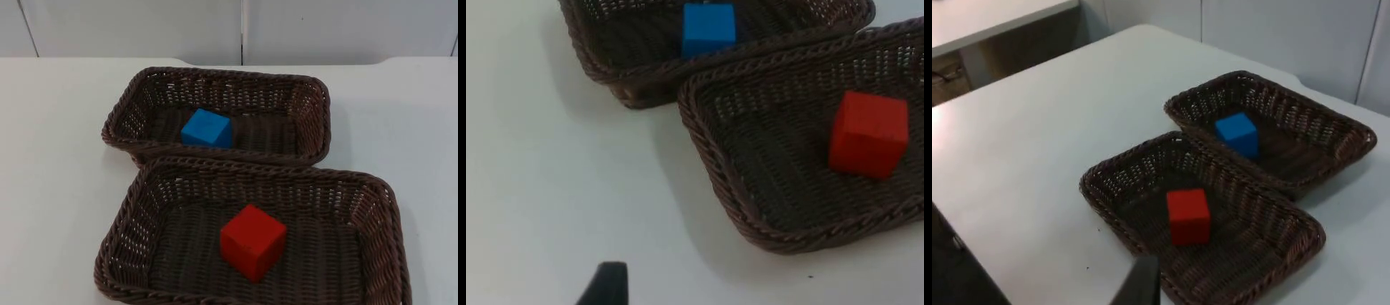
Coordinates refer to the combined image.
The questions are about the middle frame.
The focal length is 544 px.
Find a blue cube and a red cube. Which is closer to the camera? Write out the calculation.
Blue cube: pixel (709, 29), depth ≈ 52.8 cm
Red cube: pixel (867, 134), depth ≈ 43.7 cm
Comparison: 43.7 < 52.8
Closer: red cube
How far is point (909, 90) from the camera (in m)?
0.534
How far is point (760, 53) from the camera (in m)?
0.504
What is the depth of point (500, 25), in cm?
65.6
